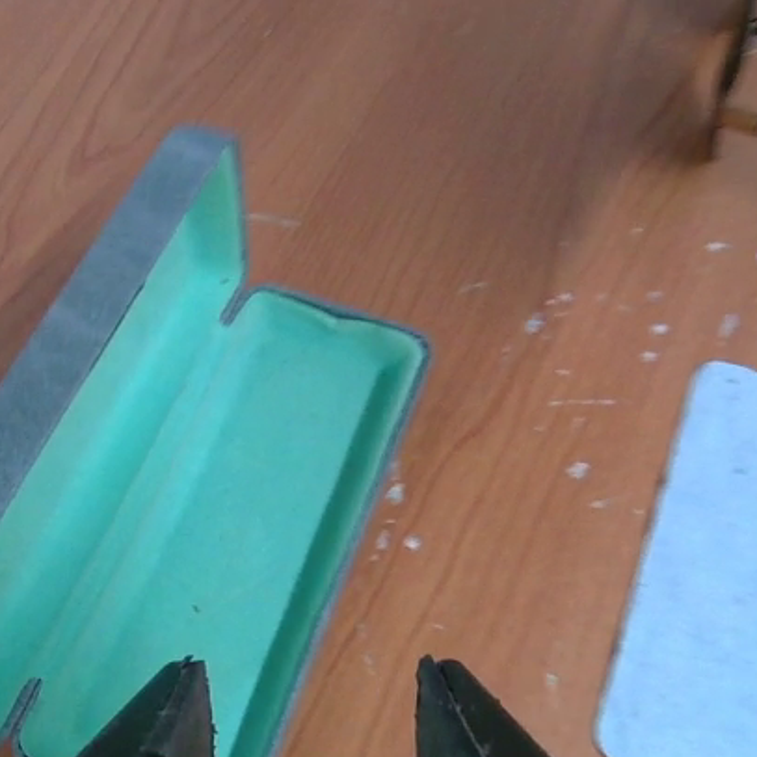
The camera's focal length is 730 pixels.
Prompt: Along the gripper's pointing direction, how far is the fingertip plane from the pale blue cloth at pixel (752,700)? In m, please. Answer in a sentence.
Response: The axial distance from the jaws to the pale blue cloth at pixel (752,700) is 0.084 meters.

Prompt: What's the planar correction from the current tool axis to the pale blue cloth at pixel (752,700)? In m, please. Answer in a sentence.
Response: Move the gripper 0.125 meters to the right and 0.080 meters down.

